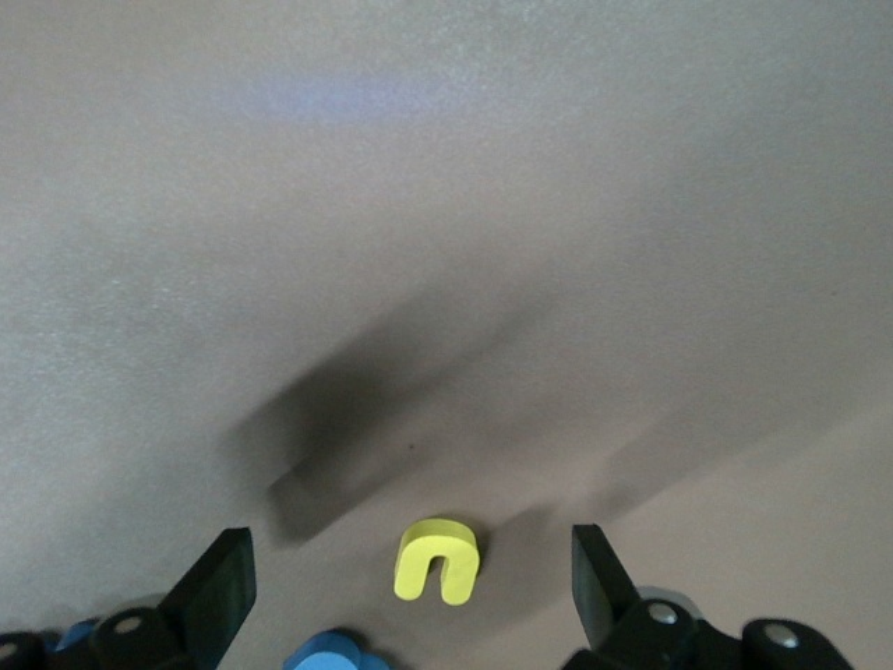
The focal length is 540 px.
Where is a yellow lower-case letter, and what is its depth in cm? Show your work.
Position in the image: (441, 536)
Opposite edges: (397, 556), (478, 565)
Size in the image = sqrt((478 - 397)^2 + (565 - 556)^2) = 81 px
Real size ≈ 2.4 cm
Depth = focal length * real size / size in the image = 540 * 2.4 / 81 = 16.0 cm
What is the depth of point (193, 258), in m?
0.132
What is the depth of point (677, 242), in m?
0.141
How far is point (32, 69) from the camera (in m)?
0.117
